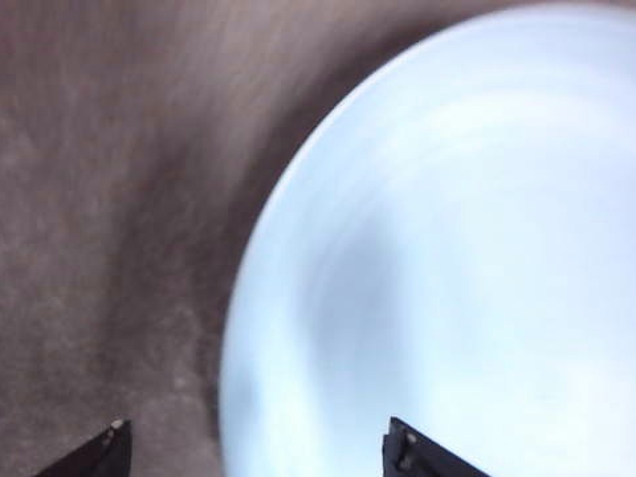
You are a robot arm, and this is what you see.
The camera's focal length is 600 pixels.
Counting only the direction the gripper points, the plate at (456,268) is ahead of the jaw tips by 49 millimeters.
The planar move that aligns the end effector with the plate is 56 millimeters right and 26 millimeters up.
